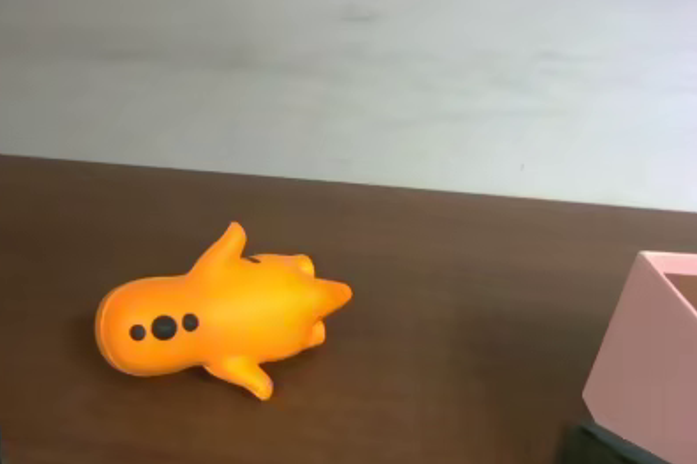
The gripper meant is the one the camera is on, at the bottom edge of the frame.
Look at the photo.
Query: Would lining up on the orange toy mean heading right? Format: JSON
Result: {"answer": false}
Query: how far is the orange toy in front of gripper along the direction its pointing
Use cm. A rough figure will do. Format: JSON
Result: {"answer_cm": 20}
